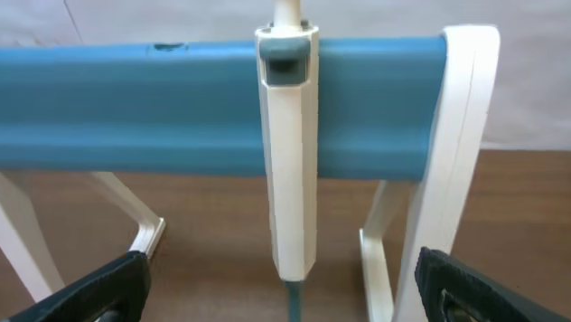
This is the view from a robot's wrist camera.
1. Determine whether the surface at 481,284 is positioned at a distance of less than 10 cm from the camera. Yes or no?
yes
2. Tell me which of the surface at 199,217 and the surface at 450,217 is more distant from the lens.
the surface at 199,217
3. If you stretched a string from the surface at 199,217 straight to the surface at 476,89, how long would it be? No need to be exact.
38 cm
4. The surface at 298,255 is how far from the camera? No need to be exact.
16 cm
5. Which one's further back, the surface at 145,122 or the surface at 476,89?
the surface at 145,122
